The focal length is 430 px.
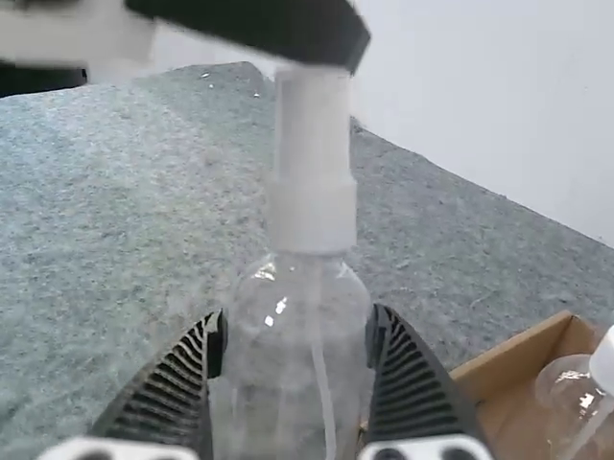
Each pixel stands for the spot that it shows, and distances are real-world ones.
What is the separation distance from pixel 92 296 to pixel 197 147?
194 mm

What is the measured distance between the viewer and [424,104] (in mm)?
455

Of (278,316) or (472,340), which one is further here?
(472,340)

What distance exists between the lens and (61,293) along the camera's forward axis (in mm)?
272

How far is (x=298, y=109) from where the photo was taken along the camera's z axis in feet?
0.309

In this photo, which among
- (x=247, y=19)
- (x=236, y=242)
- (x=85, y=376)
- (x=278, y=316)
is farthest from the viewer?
(x=236, y=242)

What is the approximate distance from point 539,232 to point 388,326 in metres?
0.327

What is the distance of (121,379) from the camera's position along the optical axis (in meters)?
0.232

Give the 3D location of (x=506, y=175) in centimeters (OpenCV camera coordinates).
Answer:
(18.6, -5.3, 42.3)

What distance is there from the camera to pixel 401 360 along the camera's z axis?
0.101m

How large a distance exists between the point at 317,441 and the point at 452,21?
40.5cm

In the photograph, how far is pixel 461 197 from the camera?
414 millimetres

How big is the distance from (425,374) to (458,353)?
193 millimetres

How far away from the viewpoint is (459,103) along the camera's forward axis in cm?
43.1

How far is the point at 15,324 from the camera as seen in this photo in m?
0.253

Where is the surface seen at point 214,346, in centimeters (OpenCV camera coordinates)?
(-2.7, 3.1, 11.6)

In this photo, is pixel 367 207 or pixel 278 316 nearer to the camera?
pixel 278 316

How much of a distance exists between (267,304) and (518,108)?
371 mm

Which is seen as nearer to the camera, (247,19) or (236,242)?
(247,19)

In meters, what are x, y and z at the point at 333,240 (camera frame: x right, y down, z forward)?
(0.004, 0.002, 0.104)

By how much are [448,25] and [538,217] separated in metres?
0.200

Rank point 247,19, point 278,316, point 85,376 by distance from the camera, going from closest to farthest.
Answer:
point 247,19, point 278,316, point 85,376

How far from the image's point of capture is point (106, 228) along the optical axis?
1.047 ft
